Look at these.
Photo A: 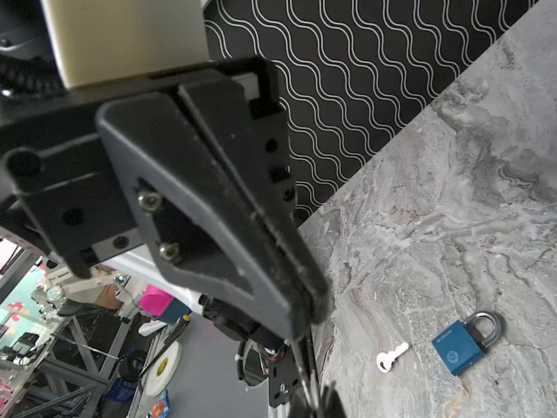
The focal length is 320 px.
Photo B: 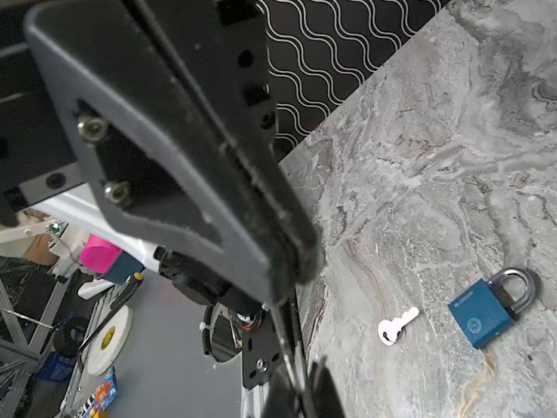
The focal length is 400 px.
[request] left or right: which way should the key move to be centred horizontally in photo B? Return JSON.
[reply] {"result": "left"}
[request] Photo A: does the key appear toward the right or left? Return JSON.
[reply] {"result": "right"}
